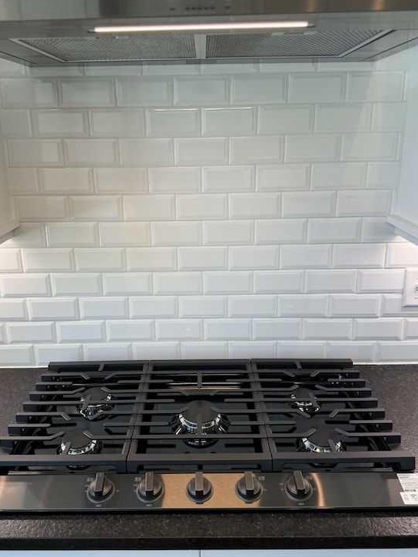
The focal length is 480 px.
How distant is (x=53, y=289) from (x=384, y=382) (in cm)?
104

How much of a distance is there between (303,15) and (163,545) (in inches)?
38.9

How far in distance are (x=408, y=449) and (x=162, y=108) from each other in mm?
1073

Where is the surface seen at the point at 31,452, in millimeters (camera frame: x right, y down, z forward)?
(-419, 411, 1140)

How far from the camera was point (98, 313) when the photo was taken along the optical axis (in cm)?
150

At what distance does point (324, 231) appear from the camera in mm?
1437

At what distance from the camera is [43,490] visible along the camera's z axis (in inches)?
39.7

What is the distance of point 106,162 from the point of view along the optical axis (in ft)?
4.48

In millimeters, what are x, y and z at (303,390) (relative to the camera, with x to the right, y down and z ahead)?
(258, 304, 1324)

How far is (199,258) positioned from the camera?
57.2 inches

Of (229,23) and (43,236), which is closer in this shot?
(229,23)

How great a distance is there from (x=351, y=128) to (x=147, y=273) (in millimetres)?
723

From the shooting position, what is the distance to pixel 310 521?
963 mm

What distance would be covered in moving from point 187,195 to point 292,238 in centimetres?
34

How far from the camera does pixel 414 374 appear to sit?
1.50 meters

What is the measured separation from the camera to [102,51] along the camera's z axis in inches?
42.8

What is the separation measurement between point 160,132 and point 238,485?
0.92m

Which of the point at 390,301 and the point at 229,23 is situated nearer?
the point at 229,23

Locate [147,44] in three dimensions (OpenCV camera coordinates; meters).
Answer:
(-0.13, -0.50, 1.02)

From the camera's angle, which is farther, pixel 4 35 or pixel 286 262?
pixel 286 262

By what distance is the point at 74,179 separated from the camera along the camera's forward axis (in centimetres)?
138
